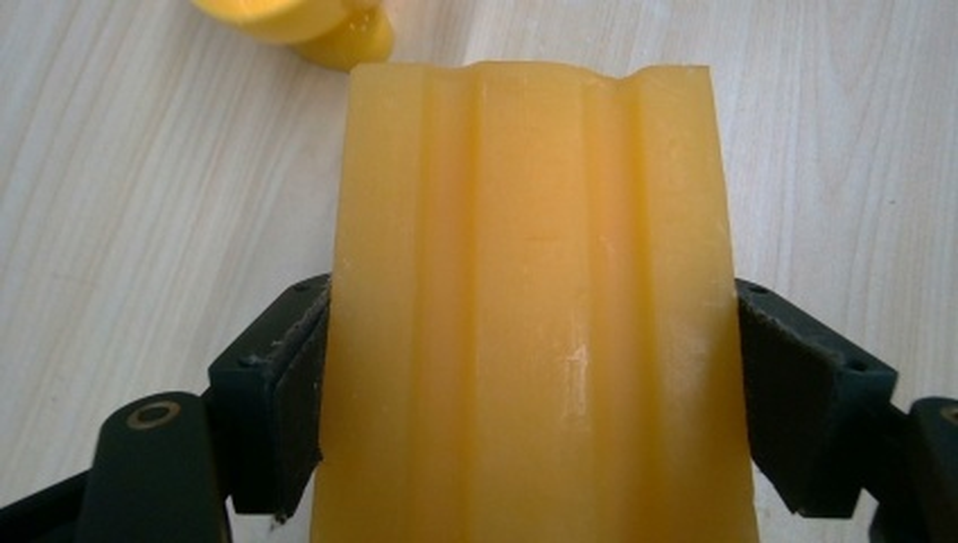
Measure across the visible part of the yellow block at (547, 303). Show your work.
True size ≈ 6.7 cm
Edge pixels: (333, 303), (735, 303)
Apparent size = 735 - 333 = 402 px
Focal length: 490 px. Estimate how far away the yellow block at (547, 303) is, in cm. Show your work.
Depth = focal length · true size / apparent size = 490 · 6.7 / 402 = 8.2 cm
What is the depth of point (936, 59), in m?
0.178
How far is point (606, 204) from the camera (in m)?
0.084
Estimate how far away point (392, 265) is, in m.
0.082
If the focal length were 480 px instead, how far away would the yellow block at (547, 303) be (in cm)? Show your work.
Depth = focal length · true size / apparent size = 480 · 6.7 / 402 = 8.0 cm
